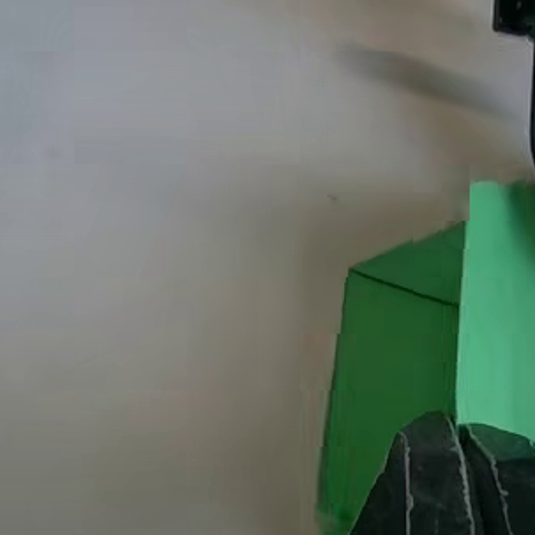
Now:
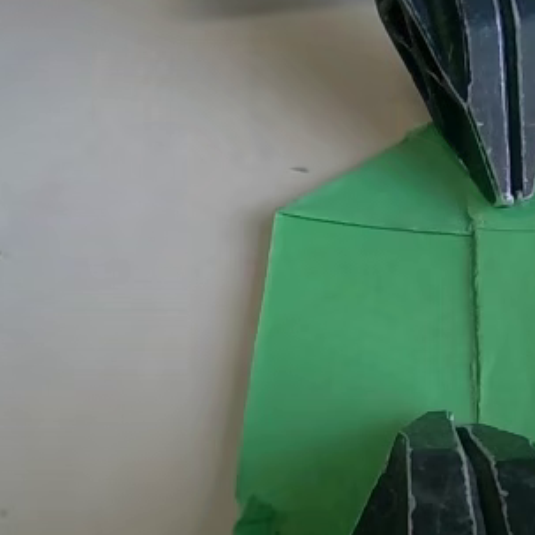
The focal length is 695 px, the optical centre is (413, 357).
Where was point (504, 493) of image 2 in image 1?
on the gripper
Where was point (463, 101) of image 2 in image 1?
moved
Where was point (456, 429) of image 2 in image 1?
on the gripper
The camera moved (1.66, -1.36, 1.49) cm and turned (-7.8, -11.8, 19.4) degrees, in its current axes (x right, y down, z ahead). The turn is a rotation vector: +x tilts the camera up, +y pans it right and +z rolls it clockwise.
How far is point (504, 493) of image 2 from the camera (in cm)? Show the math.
Match in image 1: it moves with the camera, so can't triangulate
Estimated depth ≈ 7.2 cm
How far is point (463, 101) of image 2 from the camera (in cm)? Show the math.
Match in image 1: it moved, so can't triangulate
Estimated depth ≈ 11.5 cm
